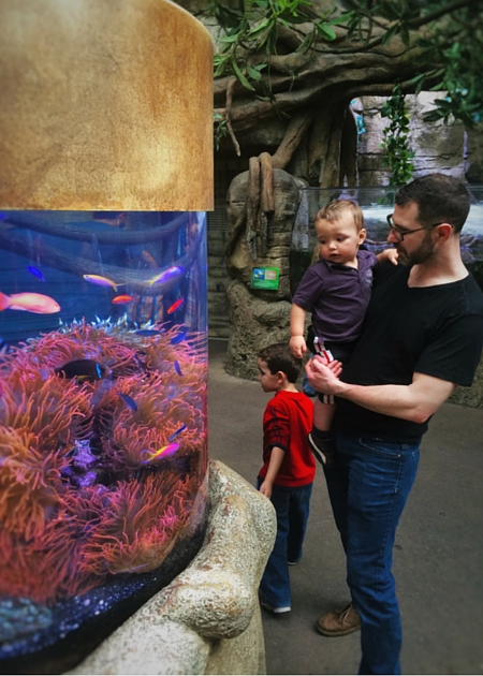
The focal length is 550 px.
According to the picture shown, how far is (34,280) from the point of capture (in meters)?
1.03

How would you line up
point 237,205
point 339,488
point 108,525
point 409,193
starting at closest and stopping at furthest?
1. point 108,525
2. point 409,193
3. point 339,488
4. point 237,205

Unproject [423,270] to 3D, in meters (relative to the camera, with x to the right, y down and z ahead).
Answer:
(0.51, -0.19, 1.52)

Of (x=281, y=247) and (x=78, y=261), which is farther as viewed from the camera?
(x=281, y=247)

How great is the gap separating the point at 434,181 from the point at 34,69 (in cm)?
96

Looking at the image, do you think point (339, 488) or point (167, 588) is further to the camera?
point (339, 488)

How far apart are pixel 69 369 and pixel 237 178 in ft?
14.4

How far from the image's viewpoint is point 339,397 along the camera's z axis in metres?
1.68

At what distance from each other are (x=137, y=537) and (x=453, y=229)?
3.56ft

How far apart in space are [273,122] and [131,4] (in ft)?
16.0

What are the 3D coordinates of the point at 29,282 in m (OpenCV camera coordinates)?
(-0.40, -0.10, 1.02)

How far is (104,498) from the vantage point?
117cm

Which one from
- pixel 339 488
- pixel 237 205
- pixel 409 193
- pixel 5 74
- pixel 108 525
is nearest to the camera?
pixel 5 74

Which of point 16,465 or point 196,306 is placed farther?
point 196,306

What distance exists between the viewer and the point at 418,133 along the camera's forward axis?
8.16 m

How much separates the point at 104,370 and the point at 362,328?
0.87 m

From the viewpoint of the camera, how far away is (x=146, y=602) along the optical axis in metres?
1.28

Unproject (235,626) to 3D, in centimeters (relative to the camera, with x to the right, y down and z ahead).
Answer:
(-1, 65, 124)

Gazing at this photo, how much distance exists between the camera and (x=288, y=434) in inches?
82.3

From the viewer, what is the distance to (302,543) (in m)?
2.50

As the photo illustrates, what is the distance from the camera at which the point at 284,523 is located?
218cm

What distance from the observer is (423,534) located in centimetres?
269

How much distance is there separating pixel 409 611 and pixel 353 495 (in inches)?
22.5
